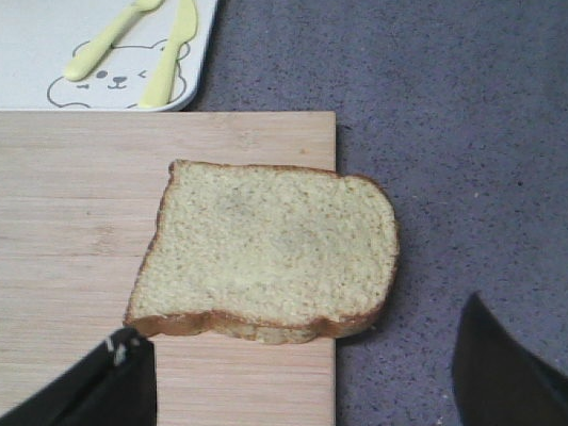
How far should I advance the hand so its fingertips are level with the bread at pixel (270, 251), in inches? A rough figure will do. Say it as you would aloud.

seven inches

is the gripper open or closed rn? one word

open

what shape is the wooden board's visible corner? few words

square, right-angled

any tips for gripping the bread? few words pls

grip gently, it squashes easily

